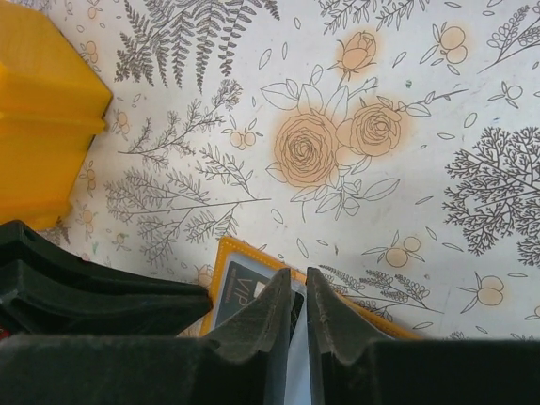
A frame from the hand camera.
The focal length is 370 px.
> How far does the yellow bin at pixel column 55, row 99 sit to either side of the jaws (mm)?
left 158 mm
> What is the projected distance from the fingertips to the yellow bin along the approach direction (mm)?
135 mm
